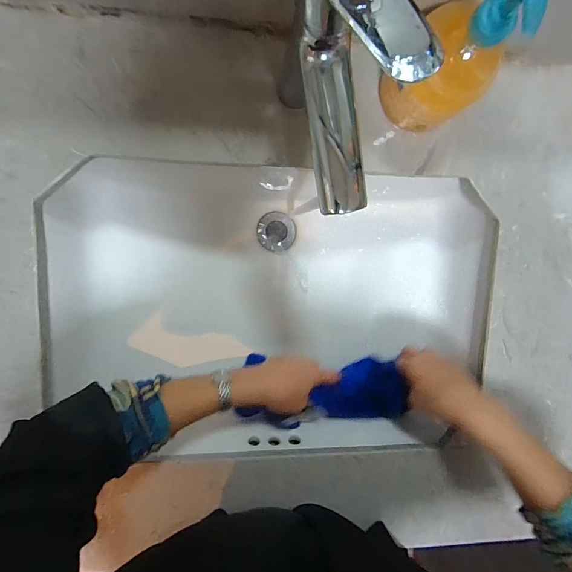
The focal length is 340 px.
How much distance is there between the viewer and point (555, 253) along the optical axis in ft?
1.38

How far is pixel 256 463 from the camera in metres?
0.41

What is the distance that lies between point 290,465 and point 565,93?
537 millimetres

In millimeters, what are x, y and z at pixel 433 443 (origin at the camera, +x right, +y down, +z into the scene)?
(190, 203, 440)

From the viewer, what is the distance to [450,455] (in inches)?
17.09

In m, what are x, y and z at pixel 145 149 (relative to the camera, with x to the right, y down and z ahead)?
(-0.145, -0.142, 0.352)

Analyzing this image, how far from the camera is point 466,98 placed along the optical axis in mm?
313

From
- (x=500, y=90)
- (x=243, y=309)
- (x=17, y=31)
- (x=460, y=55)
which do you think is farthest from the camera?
(x=243, y=309)

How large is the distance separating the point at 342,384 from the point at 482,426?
0.17 m

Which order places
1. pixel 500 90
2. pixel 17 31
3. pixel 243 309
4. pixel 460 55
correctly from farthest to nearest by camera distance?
pixel 243 309, pixel 500 90, pixel 17 31, pixel 460 55

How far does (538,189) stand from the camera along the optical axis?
405 millimetres

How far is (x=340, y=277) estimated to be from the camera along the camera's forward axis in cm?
54.1

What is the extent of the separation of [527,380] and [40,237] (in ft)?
1.97

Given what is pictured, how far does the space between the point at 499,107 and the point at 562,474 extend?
379 mm

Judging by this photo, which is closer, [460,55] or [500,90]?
[460,55]

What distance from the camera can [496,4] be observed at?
0.24 meters

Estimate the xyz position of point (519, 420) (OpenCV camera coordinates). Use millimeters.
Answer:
(296, 171, 433)

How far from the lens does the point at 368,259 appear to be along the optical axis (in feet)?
1.74

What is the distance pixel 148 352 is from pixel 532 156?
54.8 centimetres

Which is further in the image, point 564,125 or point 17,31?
point 564,125

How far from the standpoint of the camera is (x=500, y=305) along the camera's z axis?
416mm

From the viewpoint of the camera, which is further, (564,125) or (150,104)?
(564,125)

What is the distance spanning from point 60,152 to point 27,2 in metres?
0.14
